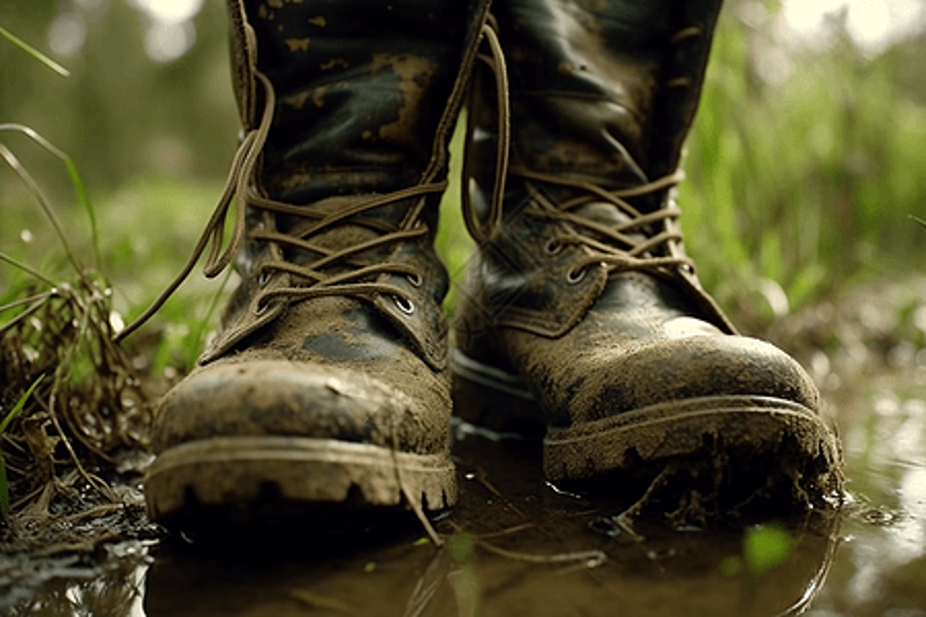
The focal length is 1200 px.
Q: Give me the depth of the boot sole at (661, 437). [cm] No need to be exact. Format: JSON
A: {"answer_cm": 46}
